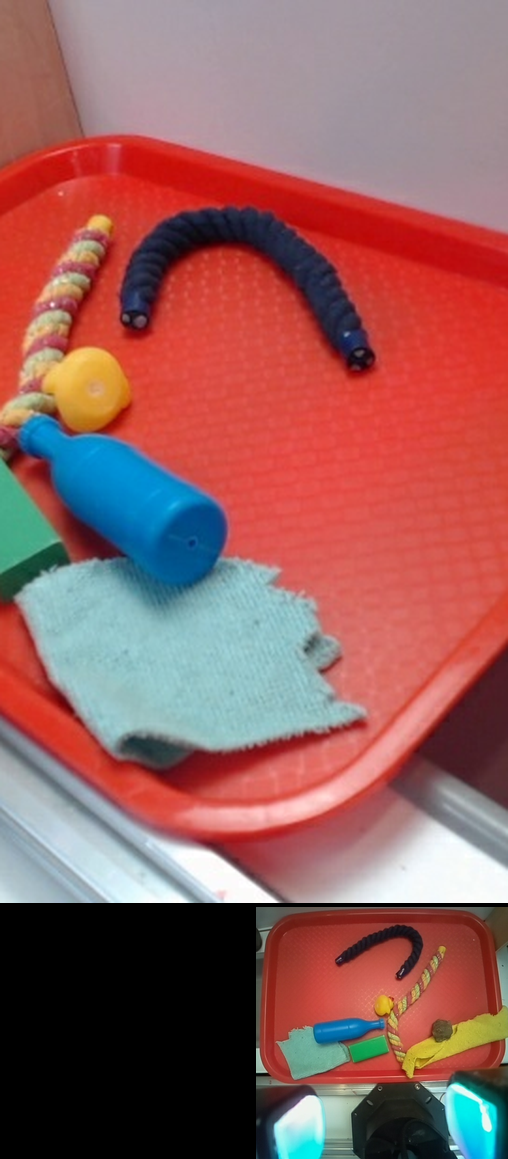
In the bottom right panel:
[INFO] camera-to-tray at 304,985 distance (cm): 30
[INFO] the blue bottle at 344,1030 z-depth (cm): 27
[INFO] depth to the brown rock at 441,1029 (cm): 28
[INFO] the yellow duck at 382,1004 distance from viewpoint (cm): 28
[INFO] depth of the teal cloth at 310,1056 (cm): 28
[INFO] depth to point 479,935 (cm): 31
